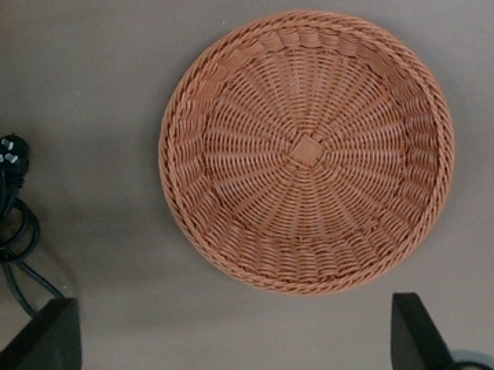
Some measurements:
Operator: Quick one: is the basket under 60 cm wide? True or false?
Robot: True
